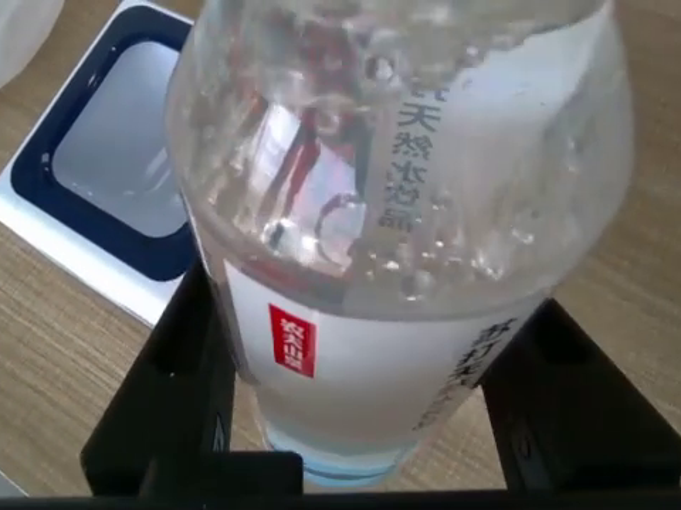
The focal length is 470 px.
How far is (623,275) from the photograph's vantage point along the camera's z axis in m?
0.211

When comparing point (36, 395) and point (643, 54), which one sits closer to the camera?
point (36, 395)

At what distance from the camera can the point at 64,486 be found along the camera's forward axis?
0.184m

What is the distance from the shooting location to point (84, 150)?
0.160 metres

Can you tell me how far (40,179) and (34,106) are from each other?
0.115 meters

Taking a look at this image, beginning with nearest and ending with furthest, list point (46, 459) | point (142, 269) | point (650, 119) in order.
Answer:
point (142, 269)
point (46, 459)
point (650, 119)

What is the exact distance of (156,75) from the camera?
0.543 feet

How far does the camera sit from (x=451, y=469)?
186 mm

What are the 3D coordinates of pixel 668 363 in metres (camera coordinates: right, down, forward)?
(0.133, 0.044, 0.199)

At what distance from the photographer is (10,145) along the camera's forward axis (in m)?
0.233

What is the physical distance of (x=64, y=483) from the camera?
184 millimetres

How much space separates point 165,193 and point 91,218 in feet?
0.090

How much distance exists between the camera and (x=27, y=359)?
19.9 centimetres

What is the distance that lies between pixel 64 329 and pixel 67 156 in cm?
8.7

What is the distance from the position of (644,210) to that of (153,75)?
0.219m

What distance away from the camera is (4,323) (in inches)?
8.05

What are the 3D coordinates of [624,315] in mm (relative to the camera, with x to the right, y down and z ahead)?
(120, 26, 206)

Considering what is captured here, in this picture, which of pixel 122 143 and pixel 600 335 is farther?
pixel 600 335

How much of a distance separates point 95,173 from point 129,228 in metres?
0.026

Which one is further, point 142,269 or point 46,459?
point 46,459

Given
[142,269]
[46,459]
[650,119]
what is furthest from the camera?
[650,119]

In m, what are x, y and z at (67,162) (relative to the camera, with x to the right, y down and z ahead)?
(-0.098, -0.033, 0.159)

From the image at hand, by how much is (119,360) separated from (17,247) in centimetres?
8.1
